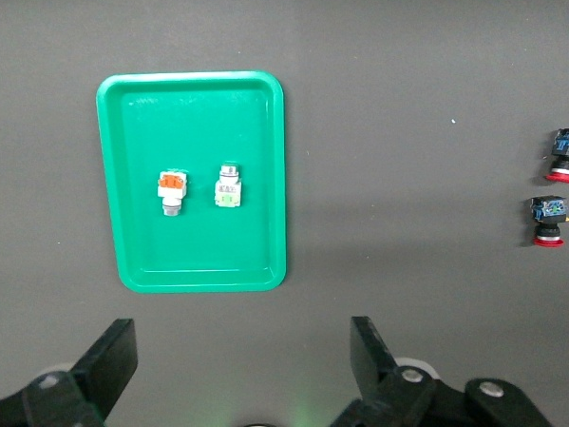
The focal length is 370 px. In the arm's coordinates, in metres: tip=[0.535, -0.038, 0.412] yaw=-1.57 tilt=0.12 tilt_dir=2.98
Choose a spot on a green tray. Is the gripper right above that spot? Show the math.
Green tray: pixel (190, 123)
Where the gripper would land: (266, 188)
Offset right in the image ≈ -0.110 m
Offset up in the image ≈ 0.101 m
Image right, in the arm's axes = (cos(yaw), sin(yaw)) = (cos(-1.57), sin(-1.57)) = (0.001, -1.000)
Image up, in the arm's axes = (-sin(yaw), cos(yaw)) = (1.000, 0.001)
Move = offset right × image right + offset up × image up = -0.110 × (0.001, -1.000) + 0.101 × (1.000, 0.001) = (0.101, 0.110) m
Goal = tip + move = (0.535, -0.038) + (0.101, 0.110) = (0.636, 0.072) m
Distance to move = √(0.101² + 0.110²) = 0.149 m
Lined up (within 0.02 m)? 0.149 ≥ 0.02, so no
